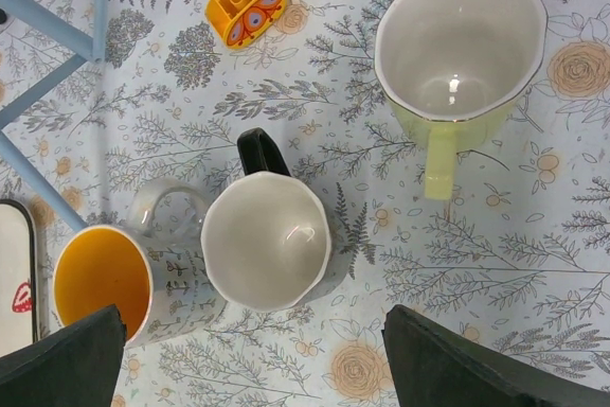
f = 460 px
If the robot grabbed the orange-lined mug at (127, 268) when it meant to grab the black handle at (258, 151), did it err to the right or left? Left.
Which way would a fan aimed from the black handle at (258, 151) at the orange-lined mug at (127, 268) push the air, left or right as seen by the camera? Left.
